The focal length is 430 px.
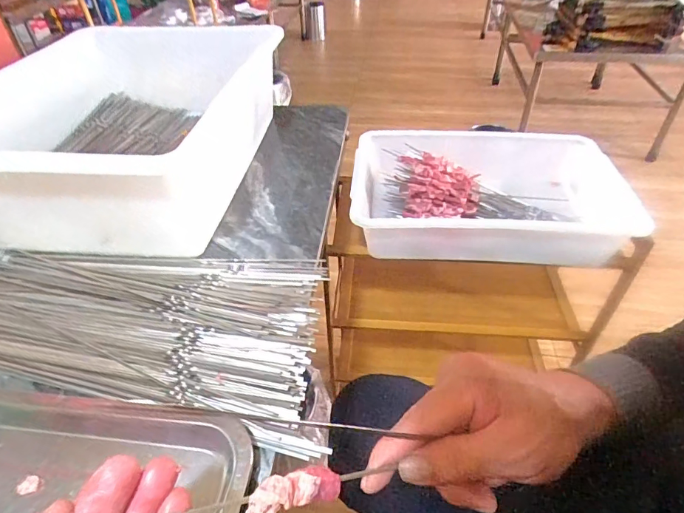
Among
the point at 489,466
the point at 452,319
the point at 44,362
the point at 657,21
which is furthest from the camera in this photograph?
the point at 657,21

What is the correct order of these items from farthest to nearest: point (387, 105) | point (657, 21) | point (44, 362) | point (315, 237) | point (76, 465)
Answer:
point (387, 105), point (657, 21), point (315, 237), point (44, 362), point (76, 465)

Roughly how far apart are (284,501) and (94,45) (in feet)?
2.318

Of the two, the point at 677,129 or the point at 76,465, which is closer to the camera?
the point at 76,465

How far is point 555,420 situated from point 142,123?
671mm

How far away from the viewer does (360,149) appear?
734 mm

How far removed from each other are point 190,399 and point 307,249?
19.6 cm

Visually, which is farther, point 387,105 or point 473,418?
point 387,105

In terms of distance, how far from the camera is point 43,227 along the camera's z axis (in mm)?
438

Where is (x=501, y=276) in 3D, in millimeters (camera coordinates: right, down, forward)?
(313, 38, 848)

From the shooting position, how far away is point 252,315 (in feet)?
1.259

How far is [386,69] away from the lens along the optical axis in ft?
8.609

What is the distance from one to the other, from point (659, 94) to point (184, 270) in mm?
2264

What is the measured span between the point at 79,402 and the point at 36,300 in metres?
0.135

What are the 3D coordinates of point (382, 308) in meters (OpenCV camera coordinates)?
(0.077, 0.100, 0.832)

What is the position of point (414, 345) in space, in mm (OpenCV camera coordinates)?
(161, 199, 968)

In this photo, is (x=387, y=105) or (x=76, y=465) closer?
(x=76, y=465)

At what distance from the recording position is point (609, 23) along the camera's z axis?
1534mm

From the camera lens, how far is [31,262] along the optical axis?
0.447m

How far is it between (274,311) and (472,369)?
184 mm

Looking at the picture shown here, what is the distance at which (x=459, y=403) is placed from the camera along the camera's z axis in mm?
264

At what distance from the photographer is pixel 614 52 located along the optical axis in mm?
1556

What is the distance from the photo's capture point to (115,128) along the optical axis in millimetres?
636
